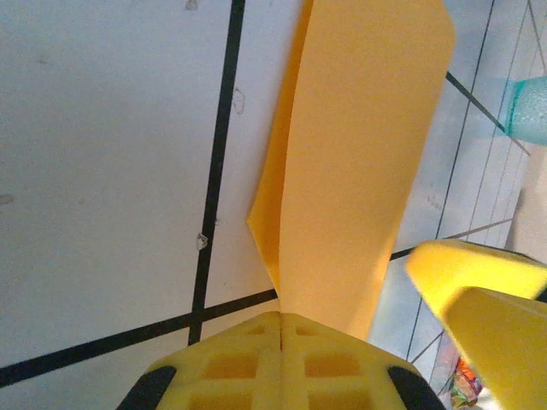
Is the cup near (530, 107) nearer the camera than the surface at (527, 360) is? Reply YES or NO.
NO
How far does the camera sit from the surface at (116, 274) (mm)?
70
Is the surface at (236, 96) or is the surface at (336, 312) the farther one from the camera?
surface at (336, 312)
